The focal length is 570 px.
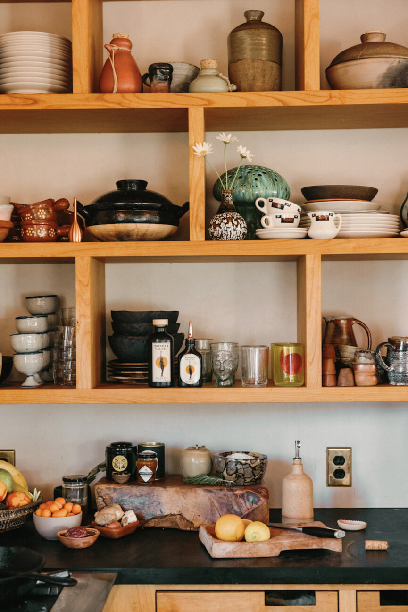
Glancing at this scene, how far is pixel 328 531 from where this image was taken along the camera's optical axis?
4.90ft

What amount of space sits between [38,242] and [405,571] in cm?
133

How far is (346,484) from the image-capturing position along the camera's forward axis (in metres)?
1.88

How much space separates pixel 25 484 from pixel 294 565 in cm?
86

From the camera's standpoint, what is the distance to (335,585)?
1417 millimetres

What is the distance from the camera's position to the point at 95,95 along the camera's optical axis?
167 centimetres

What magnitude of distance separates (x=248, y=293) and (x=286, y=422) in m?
0.45

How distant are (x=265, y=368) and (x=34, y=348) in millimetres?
702

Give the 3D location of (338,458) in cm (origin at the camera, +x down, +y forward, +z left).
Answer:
(50, 188, -44)

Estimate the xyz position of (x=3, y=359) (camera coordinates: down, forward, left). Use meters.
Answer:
(0.17, 1.80, 0.63)

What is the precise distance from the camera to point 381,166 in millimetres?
1914

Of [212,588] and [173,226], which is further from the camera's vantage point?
[173,226]

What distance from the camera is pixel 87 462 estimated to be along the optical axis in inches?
75.5

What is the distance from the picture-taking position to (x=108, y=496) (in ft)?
5.55

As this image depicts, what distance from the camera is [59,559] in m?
1.47

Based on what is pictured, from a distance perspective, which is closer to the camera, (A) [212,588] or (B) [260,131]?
(A) [212,588]

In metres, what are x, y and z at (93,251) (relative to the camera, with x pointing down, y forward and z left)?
(-0.16, 1.66, 0.32)

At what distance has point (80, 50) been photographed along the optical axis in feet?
5.52

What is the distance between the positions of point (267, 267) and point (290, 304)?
0.48 feet

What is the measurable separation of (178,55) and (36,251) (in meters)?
0.84
